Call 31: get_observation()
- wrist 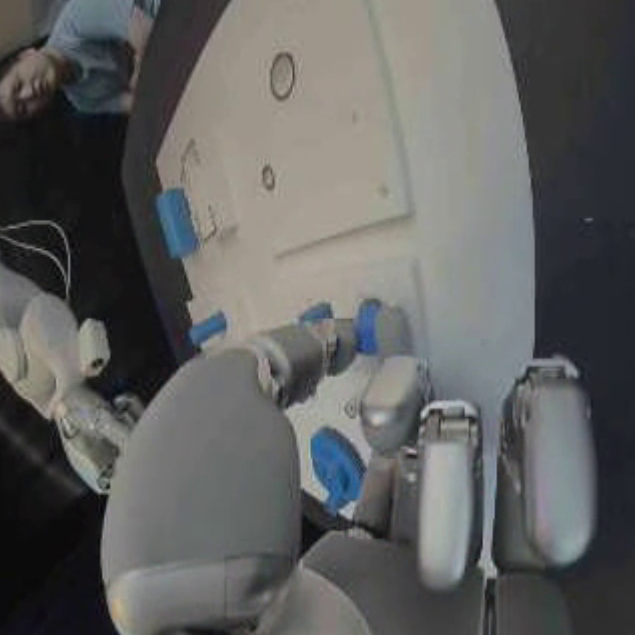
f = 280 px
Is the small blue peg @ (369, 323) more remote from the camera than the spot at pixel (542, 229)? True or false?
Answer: true
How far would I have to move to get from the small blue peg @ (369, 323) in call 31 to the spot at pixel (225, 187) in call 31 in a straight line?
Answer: around 15.7 centimeters
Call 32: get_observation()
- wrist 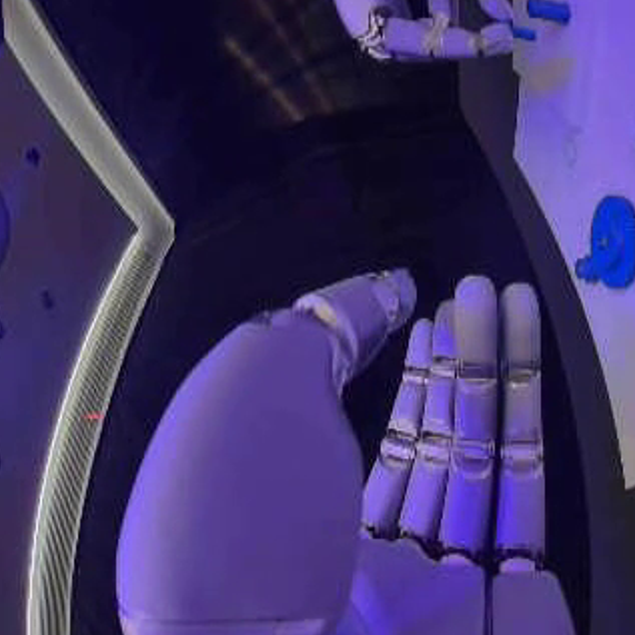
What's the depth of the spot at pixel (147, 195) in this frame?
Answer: around 173.9 centimeters
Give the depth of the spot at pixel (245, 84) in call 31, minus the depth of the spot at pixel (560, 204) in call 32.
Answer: -6.2 centimeters
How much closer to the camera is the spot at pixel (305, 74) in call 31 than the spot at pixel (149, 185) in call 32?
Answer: 162.1 centimeters
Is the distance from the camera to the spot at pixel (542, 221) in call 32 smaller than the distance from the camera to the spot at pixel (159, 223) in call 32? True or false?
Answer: true
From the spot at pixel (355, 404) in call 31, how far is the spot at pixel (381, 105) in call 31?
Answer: around 14.4 centimeters
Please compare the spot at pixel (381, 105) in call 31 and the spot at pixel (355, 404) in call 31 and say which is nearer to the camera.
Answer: the spot at pixel (381, 105) in call 31
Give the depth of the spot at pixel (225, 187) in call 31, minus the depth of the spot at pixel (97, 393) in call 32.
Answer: -97.0 centimeters
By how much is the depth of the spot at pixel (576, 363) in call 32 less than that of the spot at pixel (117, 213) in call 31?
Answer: 34.5 centimeters
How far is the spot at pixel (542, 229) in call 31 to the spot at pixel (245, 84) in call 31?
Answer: around 18.8 centimeters
